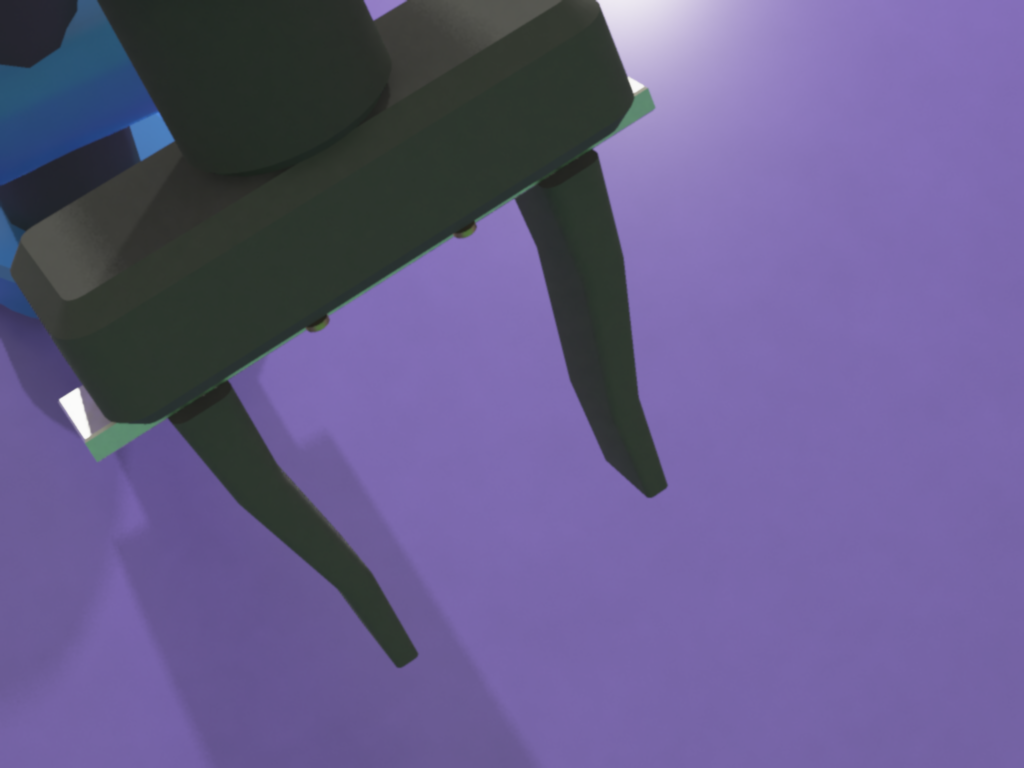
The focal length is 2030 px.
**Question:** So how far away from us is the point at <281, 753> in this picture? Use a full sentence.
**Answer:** The point at <281, 753> lies at roughly 817 millimeters from the camera.

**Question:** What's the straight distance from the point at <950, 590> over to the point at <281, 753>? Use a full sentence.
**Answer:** The distance of the point at <950, 590> from the point at <281, 753> is about 283 millimeters.

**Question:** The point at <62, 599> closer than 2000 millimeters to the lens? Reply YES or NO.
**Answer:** YES.

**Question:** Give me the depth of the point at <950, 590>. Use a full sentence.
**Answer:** The image puts the point at <950, 590> at a depth of 842 millimeters.

